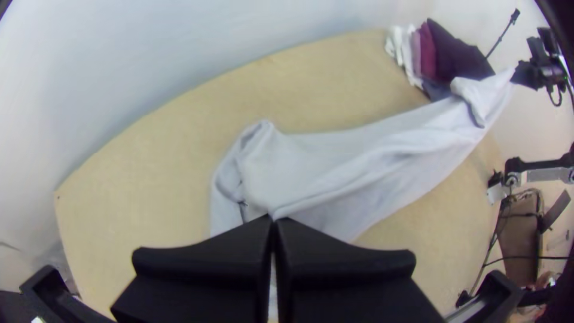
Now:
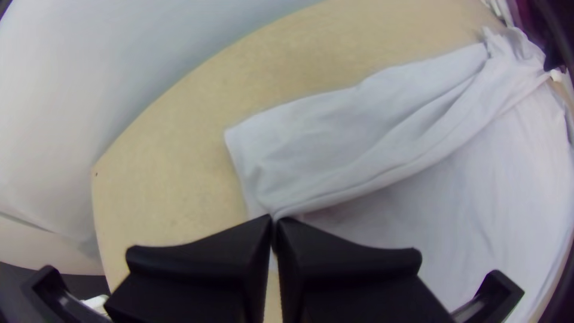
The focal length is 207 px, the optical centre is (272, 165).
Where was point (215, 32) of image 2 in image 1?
[149, 95]
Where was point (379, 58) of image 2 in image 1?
[252, 127]
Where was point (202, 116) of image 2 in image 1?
[140, 164]
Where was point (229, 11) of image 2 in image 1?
[160, 80]
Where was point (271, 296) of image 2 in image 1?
hidden
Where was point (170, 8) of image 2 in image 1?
[120, 77]
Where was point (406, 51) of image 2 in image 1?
[275, 119]
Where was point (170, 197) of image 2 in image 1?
[122, 216]
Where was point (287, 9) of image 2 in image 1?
[202, 75]
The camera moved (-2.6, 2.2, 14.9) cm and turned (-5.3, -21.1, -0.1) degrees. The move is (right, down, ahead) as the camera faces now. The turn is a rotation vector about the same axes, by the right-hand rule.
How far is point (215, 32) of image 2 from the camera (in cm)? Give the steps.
In image 1: (149, 95)
Lens distortion: too large to triangulate
Depth by eye ≈ 25.8 cm
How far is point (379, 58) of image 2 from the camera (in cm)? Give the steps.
In image 1: (252, 127)
Lens distortion: too large to triangulate
Depth by eye ≈ 18.7 cm
